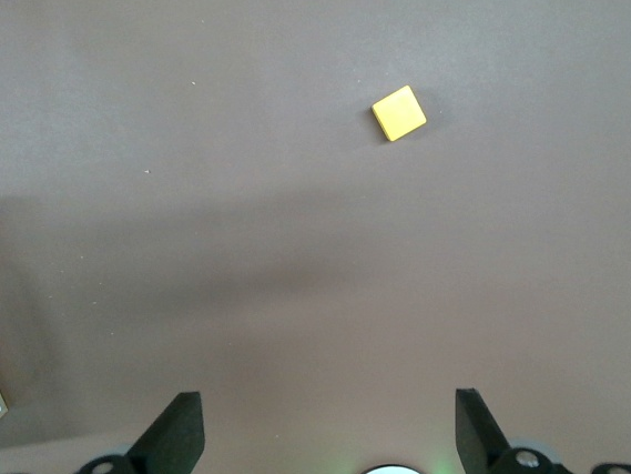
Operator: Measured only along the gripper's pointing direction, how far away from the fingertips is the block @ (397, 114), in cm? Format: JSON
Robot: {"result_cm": 38.6}
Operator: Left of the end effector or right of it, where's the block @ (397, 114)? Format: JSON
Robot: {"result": "right"}
